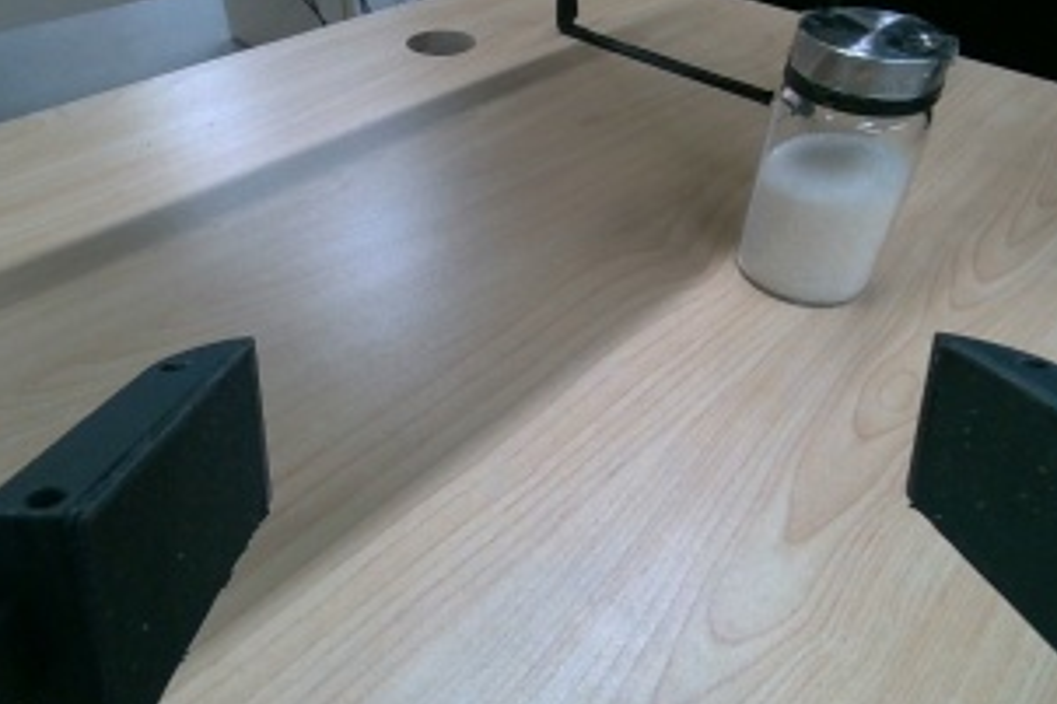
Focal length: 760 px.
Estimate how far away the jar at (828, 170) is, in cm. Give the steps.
Actual span ≈ 12.0 cm
Opposite edges: (782, 299), (886, 13)
Apparent span = √((886 - 782)² + (299 - 13)²) = 304 px
Distance from the camera = focal length · actual span / apparent span = 760 · 12.0 / 304 = 30.0 cm
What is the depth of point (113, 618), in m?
0.066
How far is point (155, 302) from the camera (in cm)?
33.3
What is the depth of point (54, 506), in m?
0.065
